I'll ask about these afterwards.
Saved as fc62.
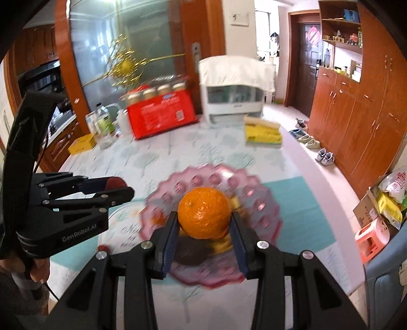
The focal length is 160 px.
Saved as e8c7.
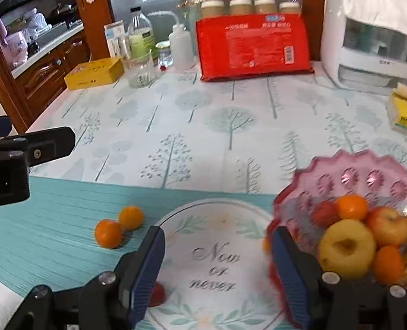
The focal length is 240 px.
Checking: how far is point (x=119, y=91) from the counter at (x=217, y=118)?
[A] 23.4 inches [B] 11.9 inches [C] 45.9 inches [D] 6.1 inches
B
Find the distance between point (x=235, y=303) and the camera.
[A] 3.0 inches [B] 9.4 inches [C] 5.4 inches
B
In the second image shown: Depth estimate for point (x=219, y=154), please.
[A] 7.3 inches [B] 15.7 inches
B
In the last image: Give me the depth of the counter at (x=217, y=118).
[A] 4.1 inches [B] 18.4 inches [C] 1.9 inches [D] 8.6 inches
B
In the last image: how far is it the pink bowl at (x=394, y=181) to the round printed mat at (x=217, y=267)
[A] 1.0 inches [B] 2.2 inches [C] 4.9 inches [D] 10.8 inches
D
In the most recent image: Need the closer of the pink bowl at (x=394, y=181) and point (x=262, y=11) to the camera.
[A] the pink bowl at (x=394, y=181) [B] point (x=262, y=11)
A
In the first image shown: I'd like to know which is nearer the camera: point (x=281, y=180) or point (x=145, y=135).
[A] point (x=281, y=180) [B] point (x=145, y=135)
A
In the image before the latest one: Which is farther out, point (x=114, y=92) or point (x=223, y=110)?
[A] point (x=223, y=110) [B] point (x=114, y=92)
B
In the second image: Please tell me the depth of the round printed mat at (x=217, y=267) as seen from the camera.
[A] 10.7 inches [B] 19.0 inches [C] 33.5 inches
A
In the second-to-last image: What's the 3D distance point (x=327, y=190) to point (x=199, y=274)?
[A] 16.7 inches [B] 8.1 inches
A
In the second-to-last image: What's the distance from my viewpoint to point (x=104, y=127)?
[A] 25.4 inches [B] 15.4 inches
A
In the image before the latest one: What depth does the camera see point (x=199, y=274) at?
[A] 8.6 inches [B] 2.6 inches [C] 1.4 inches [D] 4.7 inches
A
